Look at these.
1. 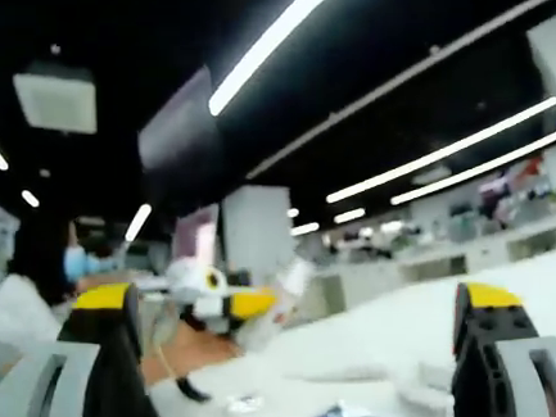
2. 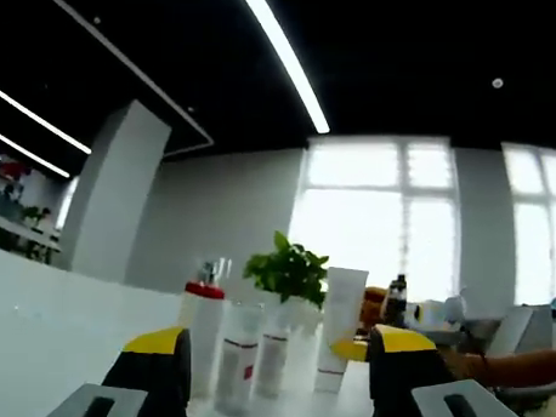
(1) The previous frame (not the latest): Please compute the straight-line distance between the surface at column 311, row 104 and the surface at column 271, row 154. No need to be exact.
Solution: about 1.3 m
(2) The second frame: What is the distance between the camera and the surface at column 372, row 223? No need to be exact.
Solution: about 2.4 m
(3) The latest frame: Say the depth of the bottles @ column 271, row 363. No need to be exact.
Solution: about 0.3 m
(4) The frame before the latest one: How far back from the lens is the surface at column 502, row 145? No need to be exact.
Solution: about 3.3 m
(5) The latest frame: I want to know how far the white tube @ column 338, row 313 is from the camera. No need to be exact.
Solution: about 0.3 m
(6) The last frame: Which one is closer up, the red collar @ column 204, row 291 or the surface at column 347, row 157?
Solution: the red collar @ column 204, row 291
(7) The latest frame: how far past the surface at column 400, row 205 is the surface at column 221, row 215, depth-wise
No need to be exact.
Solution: about 0.8 m
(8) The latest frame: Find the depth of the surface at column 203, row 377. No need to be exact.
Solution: about 0.2 m
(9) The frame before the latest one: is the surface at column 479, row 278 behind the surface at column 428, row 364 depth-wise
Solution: yes
